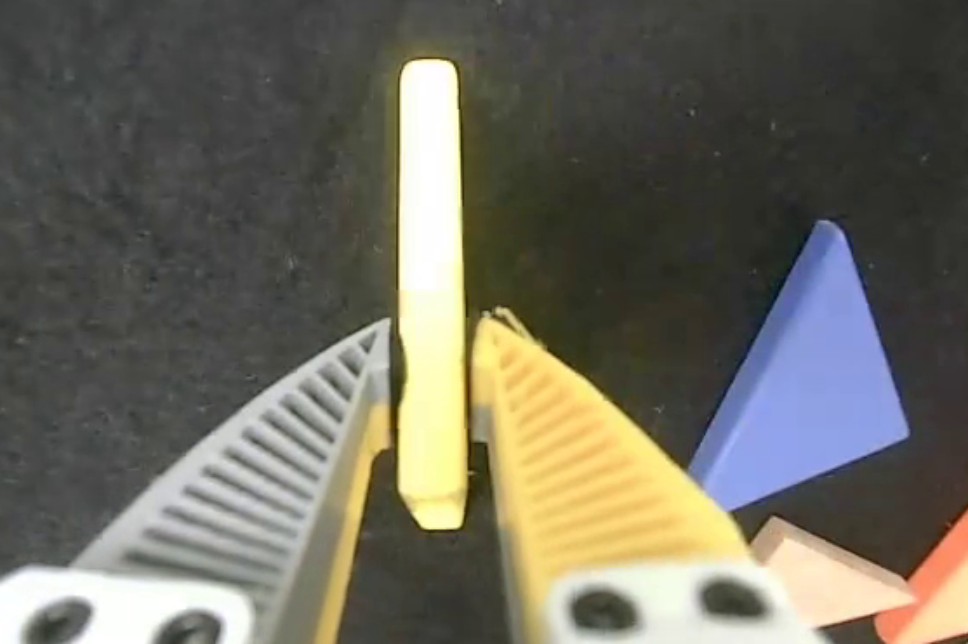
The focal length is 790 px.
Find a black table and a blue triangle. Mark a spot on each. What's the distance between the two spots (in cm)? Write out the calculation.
Black table: pixel (171, 80), depth: about 12.1 cm
Blue triangle: pixel (810, 374), depth: about 13.5 cm
Difference across the image: about 11.4 cm
Depth difference = 13.5 - 12.1 = 1.4 cm
Straight-line distance = sqrt(difference across the image^2 + depth difference^2) = sqrt(11.4^2 + 1.4^2) = 11.5 cm
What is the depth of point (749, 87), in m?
0.124
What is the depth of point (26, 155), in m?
0.126
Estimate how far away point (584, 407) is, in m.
0.105
